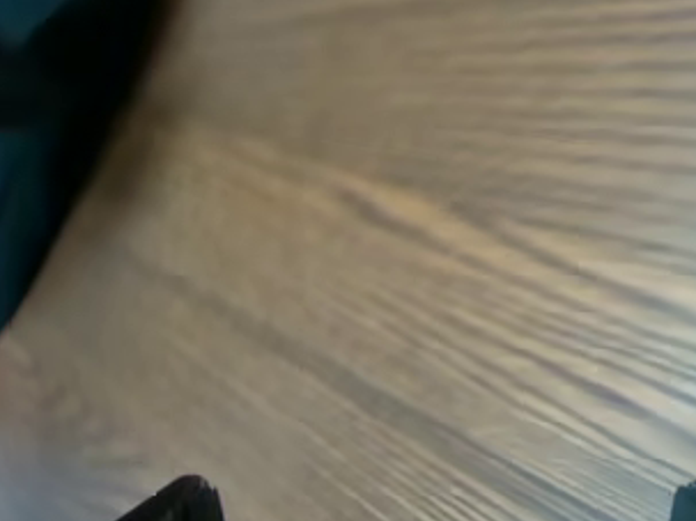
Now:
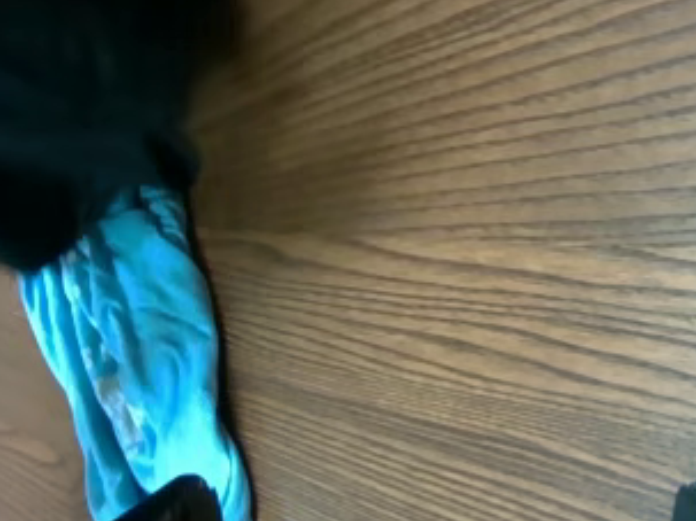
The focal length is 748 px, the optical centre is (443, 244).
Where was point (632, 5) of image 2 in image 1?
out of view
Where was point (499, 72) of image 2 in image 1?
out of view
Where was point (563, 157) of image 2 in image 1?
out of view
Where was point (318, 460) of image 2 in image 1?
[372, 477]
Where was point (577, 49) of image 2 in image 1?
out of view
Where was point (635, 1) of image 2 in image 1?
out of view
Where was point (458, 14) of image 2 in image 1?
out of view
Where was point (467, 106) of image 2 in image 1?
out of view
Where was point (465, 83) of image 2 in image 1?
out of view
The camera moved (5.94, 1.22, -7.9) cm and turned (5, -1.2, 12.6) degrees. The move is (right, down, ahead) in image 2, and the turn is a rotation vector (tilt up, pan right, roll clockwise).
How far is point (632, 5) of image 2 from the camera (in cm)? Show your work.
Same point in image 1: out of view, so can't triangulate
Estimated depth ~ 25.0 cm
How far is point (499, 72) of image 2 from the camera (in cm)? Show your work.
Same point in image 1: out of view, so can't triangulate
Estimated depth ~ 28.6 cm
